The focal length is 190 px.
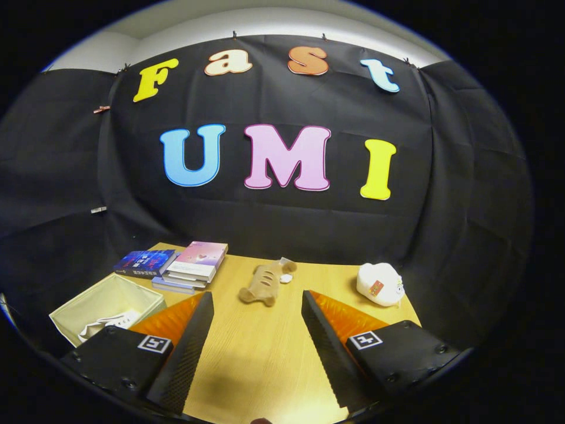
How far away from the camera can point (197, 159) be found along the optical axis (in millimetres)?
769

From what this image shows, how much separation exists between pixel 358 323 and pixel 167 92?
1130 mm

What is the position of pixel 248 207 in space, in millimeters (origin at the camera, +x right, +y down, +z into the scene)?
(-148, -22, 822)

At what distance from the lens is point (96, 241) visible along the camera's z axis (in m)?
0.705

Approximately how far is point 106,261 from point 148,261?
22.22 inches

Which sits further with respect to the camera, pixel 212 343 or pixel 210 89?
pixel 210 89

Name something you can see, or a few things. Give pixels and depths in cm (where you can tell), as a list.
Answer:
- cream fabric storage box (79, 308)
- tan plush toy (266, 283): 54.3 cm
- white plush toy (379, 284): 46.6 cm
- white shoe (106, 324)
- wooden table (253, 359): 31.0 cm

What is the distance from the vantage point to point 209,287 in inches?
23.00

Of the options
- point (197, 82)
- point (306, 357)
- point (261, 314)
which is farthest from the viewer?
point (197, 82)

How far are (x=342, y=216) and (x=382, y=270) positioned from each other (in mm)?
354

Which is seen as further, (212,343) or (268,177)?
(268,177)

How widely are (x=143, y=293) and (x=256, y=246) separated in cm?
59.0

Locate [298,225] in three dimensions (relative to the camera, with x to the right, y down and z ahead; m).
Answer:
(0.068, 0.065, 0.829)

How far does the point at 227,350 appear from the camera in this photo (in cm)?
32.9

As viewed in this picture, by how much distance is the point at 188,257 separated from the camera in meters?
0.604

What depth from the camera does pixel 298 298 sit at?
54.5 cm

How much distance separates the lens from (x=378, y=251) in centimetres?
84.9

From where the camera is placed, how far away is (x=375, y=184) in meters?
0.763
